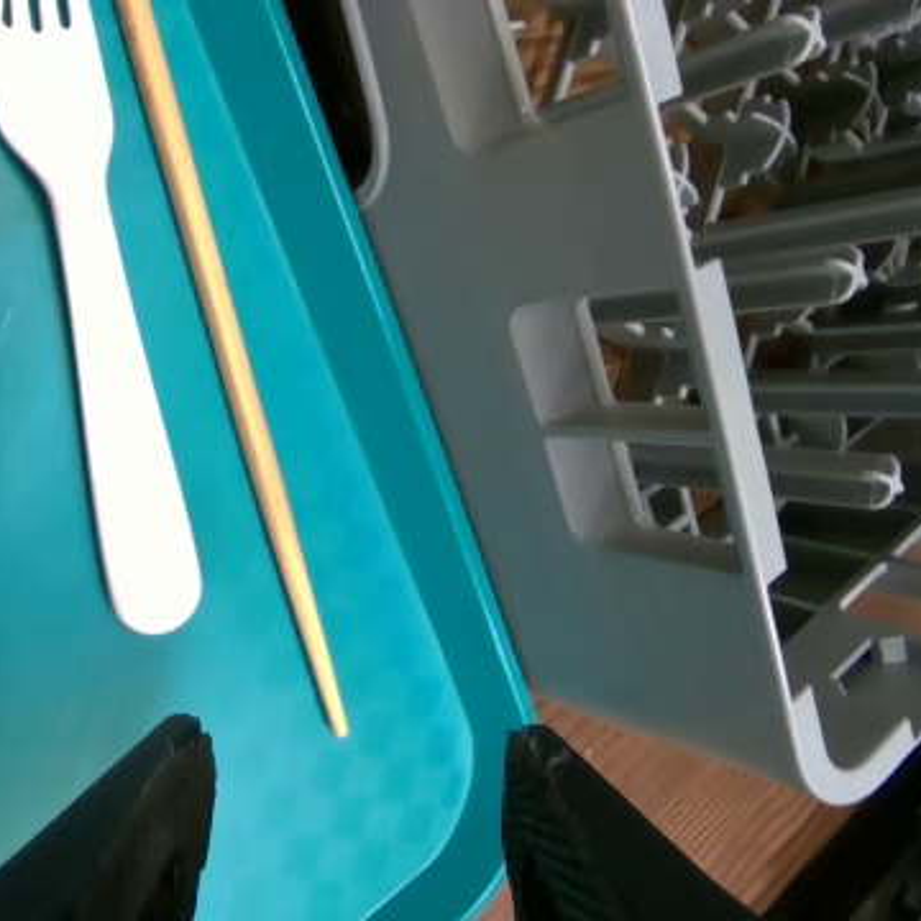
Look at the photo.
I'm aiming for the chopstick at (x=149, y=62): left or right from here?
left
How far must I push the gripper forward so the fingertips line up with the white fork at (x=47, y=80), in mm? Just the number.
124
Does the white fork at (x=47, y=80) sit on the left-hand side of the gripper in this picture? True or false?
true
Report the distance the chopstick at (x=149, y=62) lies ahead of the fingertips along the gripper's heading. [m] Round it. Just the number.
0.14
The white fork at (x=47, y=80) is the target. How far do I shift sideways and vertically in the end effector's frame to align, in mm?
left: 66; up: 68
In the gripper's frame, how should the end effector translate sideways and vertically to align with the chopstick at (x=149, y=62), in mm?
left: 48; up: 71
